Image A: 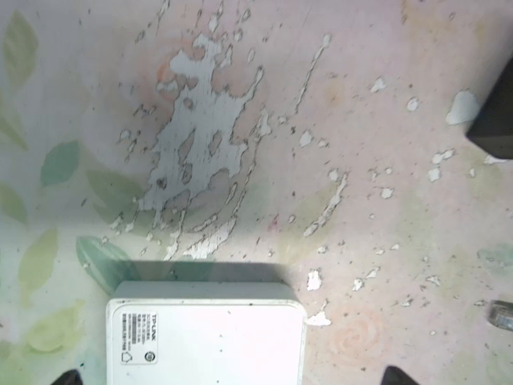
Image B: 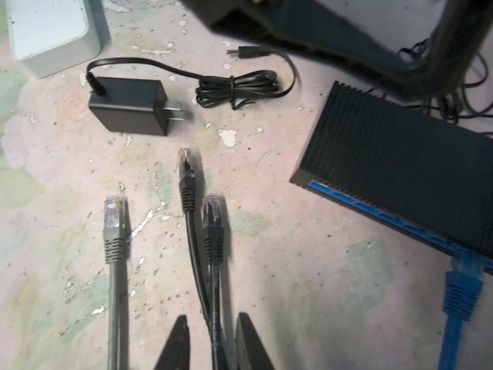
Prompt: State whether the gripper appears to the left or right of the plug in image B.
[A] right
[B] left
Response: A

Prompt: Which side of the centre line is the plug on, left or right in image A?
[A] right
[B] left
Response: A

